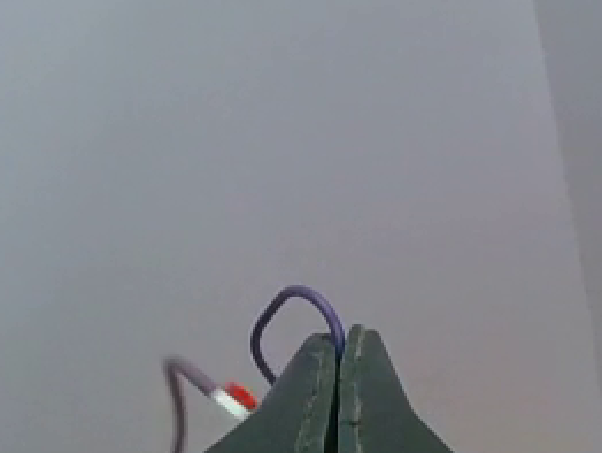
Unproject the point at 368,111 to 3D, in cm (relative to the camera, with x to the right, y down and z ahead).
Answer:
(5.9, -9.8, 78.1)

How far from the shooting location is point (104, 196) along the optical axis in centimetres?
69.6

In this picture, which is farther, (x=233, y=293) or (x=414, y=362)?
(x=414, y=362)

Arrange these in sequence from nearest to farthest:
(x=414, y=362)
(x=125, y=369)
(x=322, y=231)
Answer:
(x=125, y=369)
(x=322, y=231)
(x=414, y=362)

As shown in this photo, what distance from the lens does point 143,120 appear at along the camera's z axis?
2.293 ft

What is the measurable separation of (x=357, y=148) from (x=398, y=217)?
76 millimetres

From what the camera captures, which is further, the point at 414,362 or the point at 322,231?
the point at 414,362

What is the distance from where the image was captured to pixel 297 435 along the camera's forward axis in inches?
3.88

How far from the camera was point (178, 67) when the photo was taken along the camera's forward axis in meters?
0.704

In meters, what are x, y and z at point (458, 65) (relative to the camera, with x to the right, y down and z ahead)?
(0.142, -0.145, 0.812)

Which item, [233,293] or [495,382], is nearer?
[233,293]

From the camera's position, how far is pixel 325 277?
0.788 meters

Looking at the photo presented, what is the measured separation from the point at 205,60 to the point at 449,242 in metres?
0.284

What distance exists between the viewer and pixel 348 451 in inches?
3.66

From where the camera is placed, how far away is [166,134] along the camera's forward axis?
2.324 feet

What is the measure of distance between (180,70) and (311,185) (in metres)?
0.146

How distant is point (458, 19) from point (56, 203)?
1.248 feet

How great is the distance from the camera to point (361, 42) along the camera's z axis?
76.7cm

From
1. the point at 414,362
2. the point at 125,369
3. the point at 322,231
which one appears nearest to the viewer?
the point at 125,369

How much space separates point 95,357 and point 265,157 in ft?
0.676

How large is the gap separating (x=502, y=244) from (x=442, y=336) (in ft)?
0.348

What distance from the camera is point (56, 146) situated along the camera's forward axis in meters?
0.675

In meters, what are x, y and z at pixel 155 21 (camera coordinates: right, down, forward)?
(-0.108, -0.152, 0.690)
